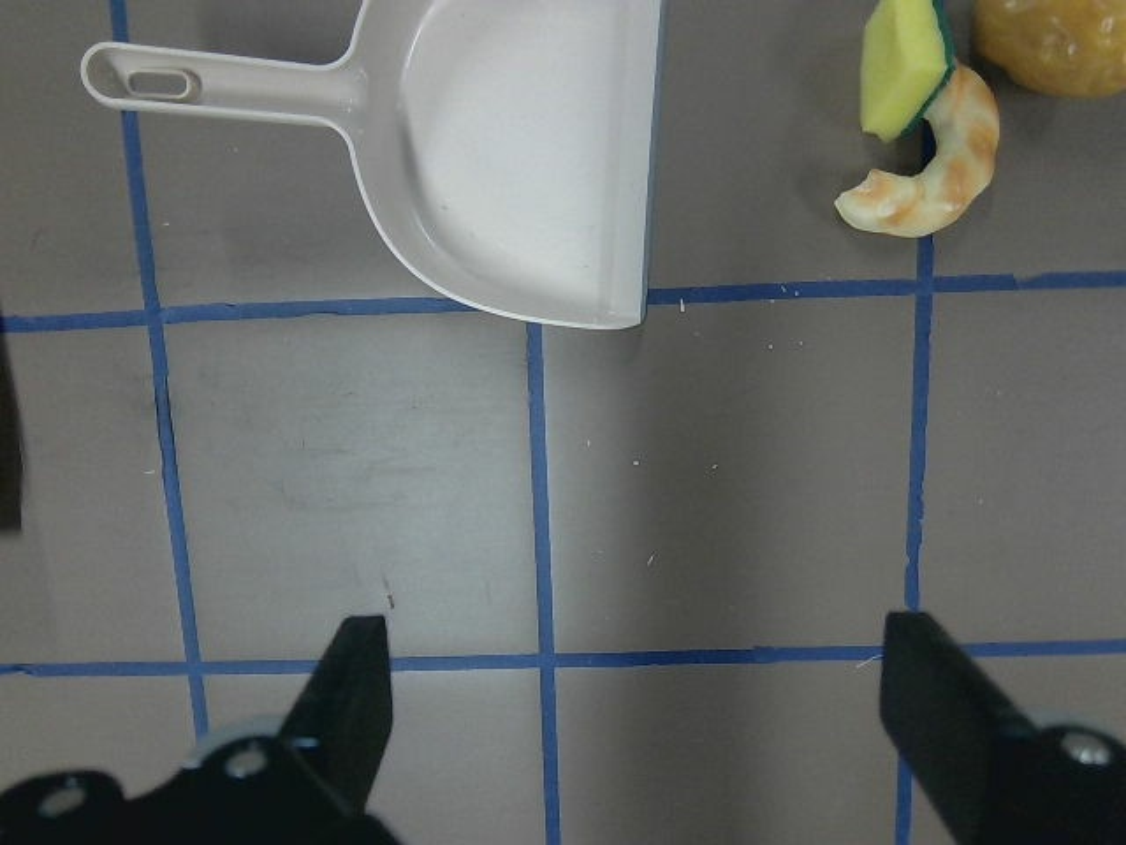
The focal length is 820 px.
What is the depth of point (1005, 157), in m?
0.492
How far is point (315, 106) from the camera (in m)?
0.432
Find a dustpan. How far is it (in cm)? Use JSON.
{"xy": [495, 118], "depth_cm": 49.3}
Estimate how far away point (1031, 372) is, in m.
0.511
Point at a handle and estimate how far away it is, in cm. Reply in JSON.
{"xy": [131, 78], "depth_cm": 41.8}
